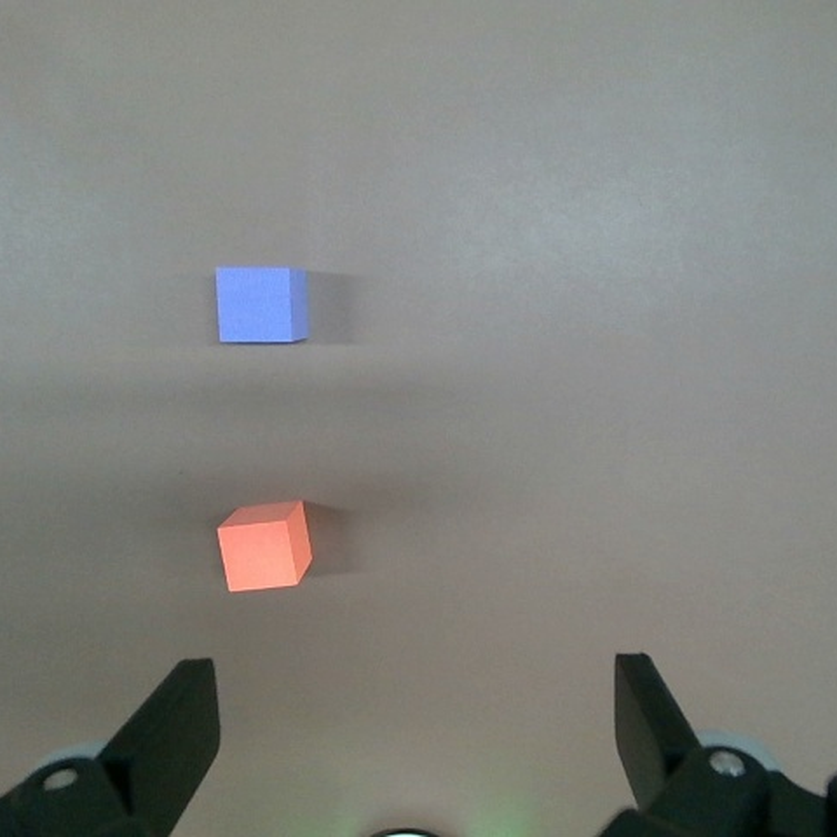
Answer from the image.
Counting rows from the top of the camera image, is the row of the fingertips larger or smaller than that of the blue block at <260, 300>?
larger
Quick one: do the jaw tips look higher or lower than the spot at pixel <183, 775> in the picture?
higher
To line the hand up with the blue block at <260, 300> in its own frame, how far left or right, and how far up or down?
left by 14.9 cm, then up by 11.2 cm
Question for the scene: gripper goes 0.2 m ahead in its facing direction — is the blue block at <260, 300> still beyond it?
yes
